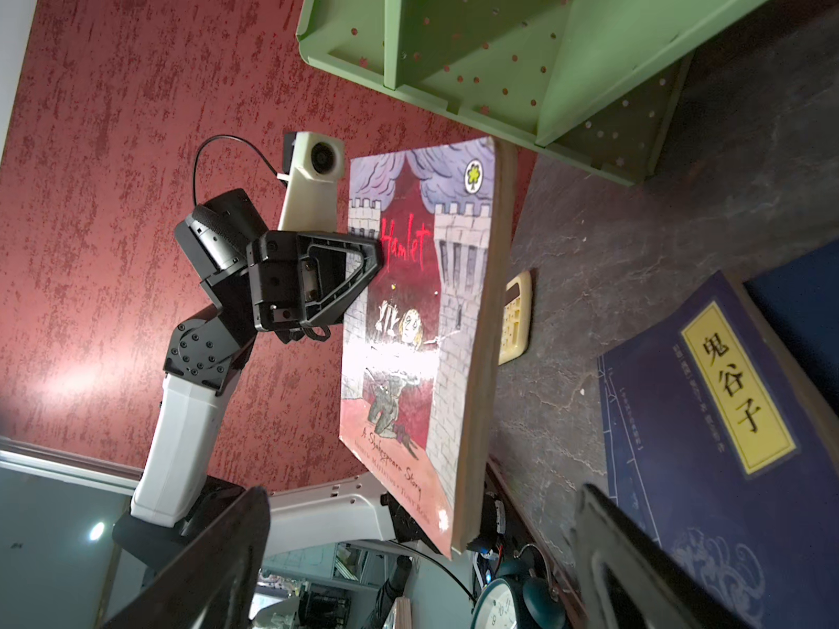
1. If the robot turns its camera a little to the right, does the blue book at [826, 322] move toward the middle of the view? Return JSON.
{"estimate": "yes"}
2. Which half of the photo would you search to find the blue book, left or right? Return JSON.
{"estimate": "right"}
